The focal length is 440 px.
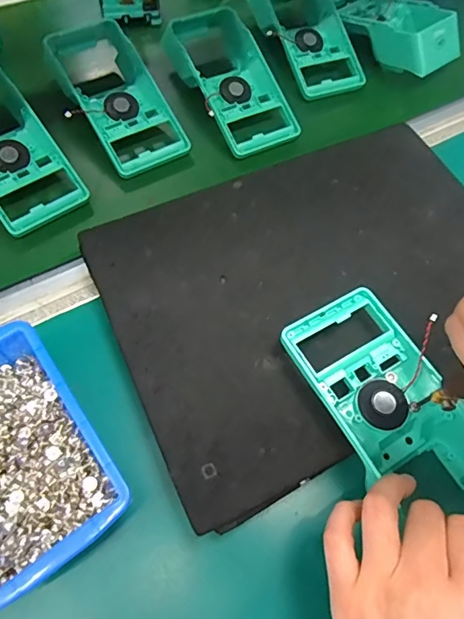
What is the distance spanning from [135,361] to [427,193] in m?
0.305

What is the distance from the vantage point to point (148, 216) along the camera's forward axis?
14.66 inches

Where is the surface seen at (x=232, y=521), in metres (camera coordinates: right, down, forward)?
(0.000, 0.133, 0.275)

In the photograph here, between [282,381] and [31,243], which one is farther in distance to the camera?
[31,243]

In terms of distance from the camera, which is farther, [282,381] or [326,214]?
[326,214]

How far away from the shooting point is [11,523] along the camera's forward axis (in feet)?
0.860

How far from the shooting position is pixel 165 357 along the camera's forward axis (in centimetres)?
31.4

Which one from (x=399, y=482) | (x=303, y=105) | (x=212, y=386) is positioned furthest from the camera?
(x=303, y=105)

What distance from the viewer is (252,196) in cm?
38.6

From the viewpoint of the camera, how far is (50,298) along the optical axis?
364 millimetres

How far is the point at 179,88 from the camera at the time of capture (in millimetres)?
504

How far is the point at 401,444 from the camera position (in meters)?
0.316

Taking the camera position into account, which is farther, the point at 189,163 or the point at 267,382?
the point at 189,163

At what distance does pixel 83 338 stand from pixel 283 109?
31.6cm

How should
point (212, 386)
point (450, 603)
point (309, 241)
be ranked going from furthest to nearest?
point (309, 241), point (212, 386), point (450, 603)

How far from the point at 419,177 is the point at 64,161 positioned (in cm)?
33.5

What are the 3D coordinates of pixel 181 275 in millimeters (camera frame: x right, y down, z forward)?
(-41, -27, 349)

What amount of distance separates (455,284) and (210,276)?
200mm

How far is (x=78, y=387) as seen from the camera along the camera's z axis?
0.331 meters

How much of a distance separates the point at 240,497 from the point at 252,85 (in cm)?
42.2

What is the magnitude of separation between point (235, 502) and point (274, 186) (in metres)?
0.262

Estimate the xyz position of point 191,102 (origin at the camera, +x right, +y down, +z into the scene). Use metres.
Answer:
(-0.046, -0.237, 0.500)

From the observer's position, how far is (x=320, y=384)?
0.972ft
